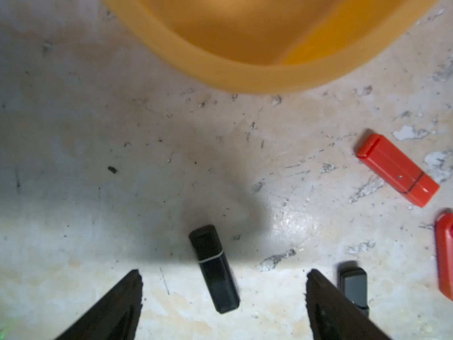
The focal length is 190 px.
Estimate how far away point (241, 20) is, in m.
0.103
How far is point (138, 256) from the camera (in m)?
0.125
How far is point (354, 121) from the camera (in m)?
0.119
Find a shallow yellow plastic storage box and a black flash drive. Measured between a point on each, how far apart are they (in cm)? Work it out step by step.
Shallow yellow plastic storage box: pixel (250, 46), depth ≈ 10.6 cm
Black flash drive: pixel (203, 236), depth ≈ 12.0 cm
Offset across the image ≈ 10.7 cm
Depth offset = 12.0 − 10.6 = 1.4 cm
Total distance = √(offset across the image² + depth offset²) = √(10.7² + 1.4²) = 10.8 cm
